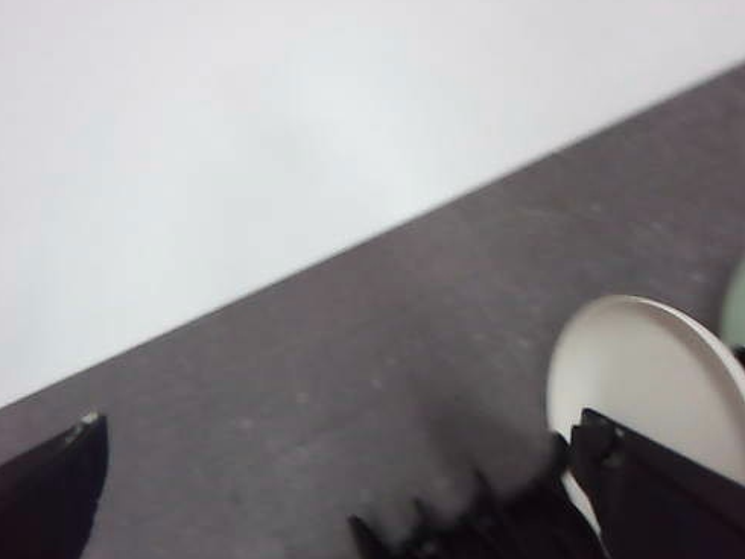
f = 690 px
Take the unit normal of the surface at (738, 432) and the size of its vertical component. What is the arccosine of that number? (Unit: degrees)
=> 80 deg.
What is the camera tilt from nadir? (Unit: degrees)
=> 49 deg.
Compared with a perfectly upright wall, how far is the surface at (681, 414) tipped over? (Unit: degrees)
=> 25 deg.
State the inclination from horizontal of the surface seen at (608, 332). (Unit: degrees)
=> 78 deg.
